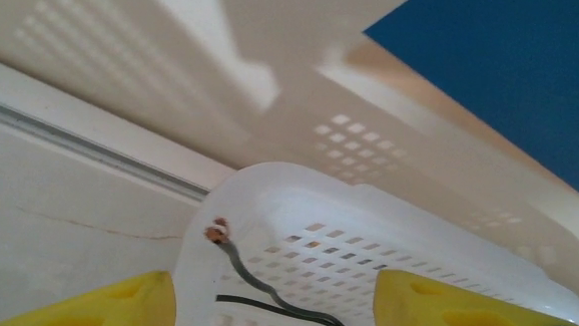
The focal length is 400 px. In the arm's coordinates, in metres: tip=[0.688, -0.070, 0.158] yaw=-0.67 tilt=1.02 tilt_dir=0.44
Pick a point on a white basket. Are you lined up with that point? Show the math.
White basket: pixel (318, 235)
Going straight down, the gripper lands at: (224, 295)
Error right in the image: about 0.051 m
Error up in the image: about 0.025 m
Image right, in the arm's axes = (cos(yaw), sin(yaw)) = (cos(-0.67), sin(-0.67)) = (0.784, -0.621)
Image up, in the arm's axes = (-sin(yaw), cos(yaw)) = (0.621, 0.784)
Move = error right * image right + error up * image up = 0.051 * (0.784, -0.621) + 0.025 * (0.621, 0.784) = (0.056, -0.012) m
Target = tip + move = (0.688, -0.070) + (0.056, -0.012) = (0.744, -0.082) m
Distance to move = sqrt(0.056^2 + (-0.012)^2) = 0.057 m
Lined up (within 0.02 m)? 0.057 >= 0.02, so no
